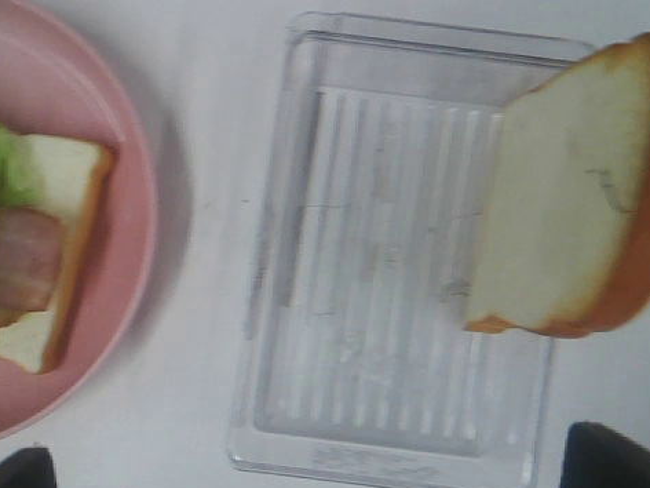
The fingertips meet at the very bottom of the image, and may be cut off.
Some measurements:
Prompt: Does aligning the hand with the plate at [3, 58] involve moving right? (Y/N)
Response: N

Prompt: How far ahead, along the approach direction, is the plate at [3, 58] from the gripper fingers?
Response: ~25.0cm

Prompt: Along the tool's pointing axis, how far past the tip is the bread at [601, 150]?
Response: ~12.8cm

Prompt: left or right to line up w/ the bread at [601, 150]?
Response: right

